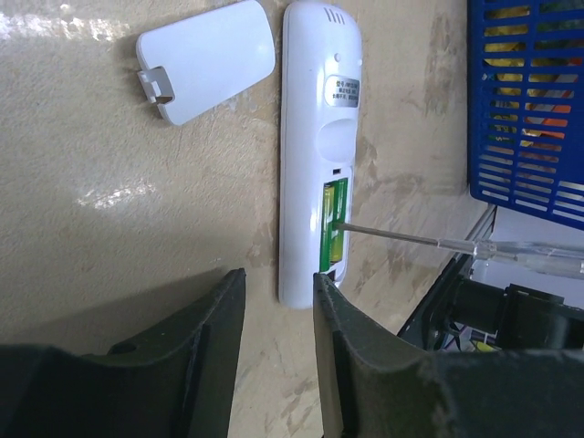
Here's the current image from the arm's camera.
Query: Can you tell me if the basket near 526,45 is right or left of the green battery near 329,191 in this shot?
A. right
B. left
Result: A. right
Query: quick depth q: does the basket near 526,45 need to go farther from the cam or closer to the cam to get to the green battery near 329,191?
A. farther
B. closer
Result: B. closer
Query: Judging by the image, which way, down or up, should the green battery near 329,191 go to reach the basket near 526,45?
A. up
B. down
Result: A. up
